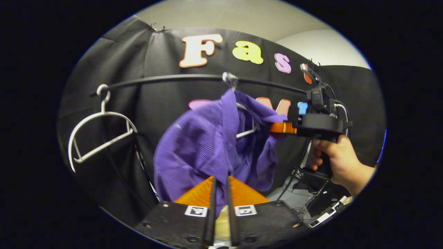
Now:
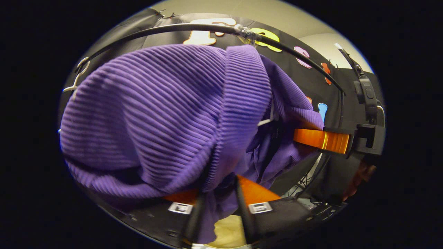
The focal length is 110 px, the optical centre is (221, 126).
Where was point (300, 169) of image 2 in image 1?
[289, 160]
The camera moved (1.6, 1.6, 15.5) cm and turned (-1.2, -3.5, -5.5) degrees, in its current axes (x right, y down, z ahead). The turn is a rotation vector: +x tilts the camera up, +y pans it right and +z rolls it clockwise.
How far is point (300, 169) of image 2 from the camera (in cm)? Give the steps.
Match in image 1: (289, 160)
Lens distortion: too large to triangulate
Depth by eye ≈ 63.4 cm
